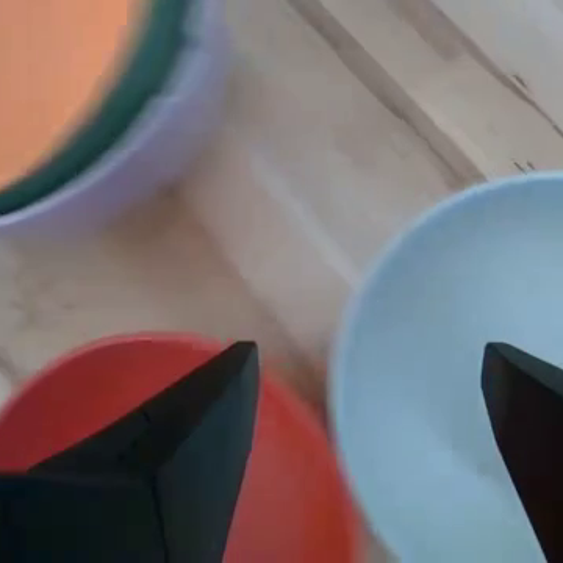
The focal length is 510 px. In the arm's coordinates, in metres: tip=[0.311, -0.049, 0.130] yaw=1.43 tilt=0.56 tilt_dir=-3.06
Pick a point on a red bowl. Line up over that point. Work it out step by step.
Red bowl: pixel (297, 524)
Where the gripper would land: (390, 374)
Gap right in the picture ≈ -0.042 m
Gap up in the picture ≈ -0.067 m
Picture right, in the arm's axes = (cos(yaw), sin(yaw)) = (cos(1.43), sin(1.43)) = (0.140, 0.990)
Picture up, in the arm's axes = (-sin(yaw), cos(yaw)) = (-0.990, 0.140)
Move = gap right × picture right + gap up × picture up = -0.042 × (0.140, 0.990) + (-0.067) × (-0.990, 0.140) = (0.060, -0.051) m
Target = tip + move = (0.311, -0.049) + (0.060, -0.051) = (0.371, -0.100) m
Distance to move = √(0.060² + (-0.051)²) = 0.079 m
Already lined up (within 0.02 m)? 0.079 ≥ 0.02, so no
